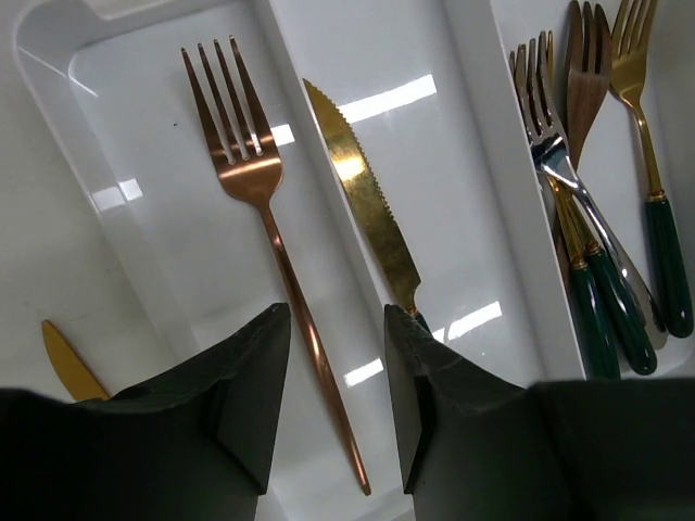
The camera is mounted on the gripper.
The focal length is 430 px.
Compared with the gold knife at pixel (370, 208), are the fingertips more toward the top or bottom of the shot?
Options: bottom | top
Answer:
bottom
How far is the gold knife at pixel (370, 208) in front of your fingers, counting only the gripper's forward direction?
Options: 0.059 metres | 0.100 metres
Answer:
0.059 metres
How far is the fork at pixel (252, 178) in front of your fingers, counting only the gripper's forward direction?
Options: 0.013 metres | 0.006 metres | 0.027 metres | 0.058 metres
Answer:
0.058 metres
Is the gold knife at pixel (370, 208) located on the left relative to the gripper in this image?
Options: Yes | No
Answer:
No
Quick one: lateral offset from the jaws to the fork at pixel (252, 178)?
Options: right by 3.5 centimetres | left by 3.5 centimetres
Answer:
left by 3.5 centimetres
